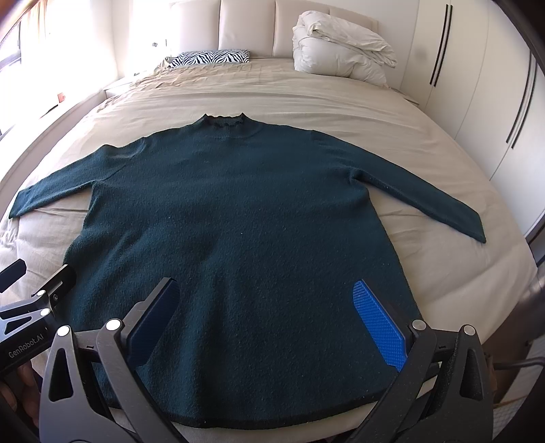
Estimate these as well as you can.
[request] How far from the camera would you say pixel (287,316) is? Answer in m. Format: JSON
[reply] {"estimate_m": 0.207}
[request] How much further from the camera does the beige bed at (341,102) appear to be than pixel (256,132)? Answer in m. Format: JSON
[reply] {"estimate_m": 0.219}
[request] How much distance separates the camera from the dark green sweater at (238,218)? Answer in m. Format: JSON
[reply] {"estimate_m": 0.285}
[request] What distance is pixel (357,149) from the camera at? Answer in m. Format: JSON
[reply] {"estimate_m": 0.424}
